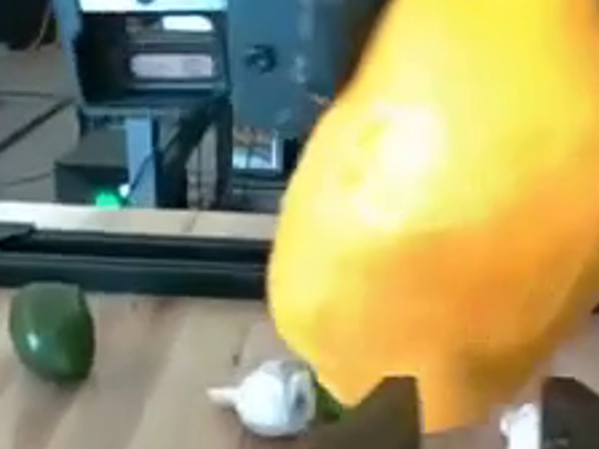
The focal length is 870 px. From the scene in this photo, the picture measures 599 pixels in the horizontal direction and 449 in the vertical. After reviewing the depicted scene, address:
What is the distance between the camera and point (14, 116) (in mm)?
4600

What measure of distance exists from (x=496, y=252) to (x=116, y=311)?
545mm

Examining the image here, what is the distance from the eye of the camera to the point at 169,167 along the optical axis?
1891 mm

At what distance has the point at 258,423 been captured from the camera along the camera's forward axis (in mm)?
476

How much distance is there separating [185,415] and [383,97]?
0.412 meters

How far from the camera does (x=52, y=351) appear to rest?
1.748 feet

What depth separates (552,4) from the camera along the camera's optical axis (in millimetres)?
123

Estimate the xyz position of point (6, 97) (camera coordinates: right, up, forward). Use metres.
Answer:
(-1.546, 0.672, 4.909)

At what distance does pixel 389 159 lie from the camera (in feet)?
0.405

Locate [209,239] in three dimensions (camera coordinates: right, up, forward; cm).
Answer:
(-7.1, -1.3, 72.9)

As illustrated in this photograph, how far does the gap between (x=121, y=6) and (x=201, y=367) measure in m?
0.395

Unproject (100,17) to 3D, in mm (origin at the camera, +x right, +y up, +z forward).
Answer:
(-43, 46, 202)

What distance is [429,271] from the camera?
0.403 ft

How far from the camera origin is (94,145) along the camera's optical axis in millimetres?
2373

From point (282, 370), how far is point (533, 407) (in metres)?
0.139

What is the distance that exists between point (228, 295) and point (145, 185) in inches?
44.22

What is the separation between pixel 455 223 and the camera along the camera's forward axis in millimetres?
120
